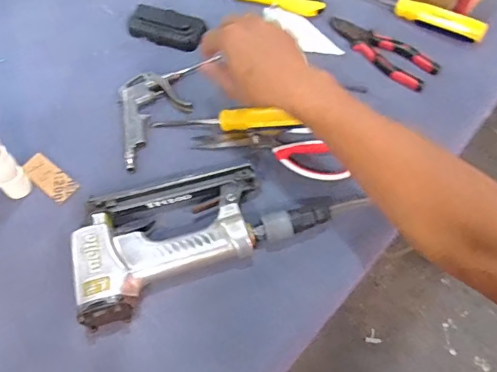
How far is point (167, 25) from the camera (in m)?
0.59
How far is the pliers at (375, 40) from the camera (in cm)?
58.1
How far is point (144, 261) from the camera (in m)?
0.43
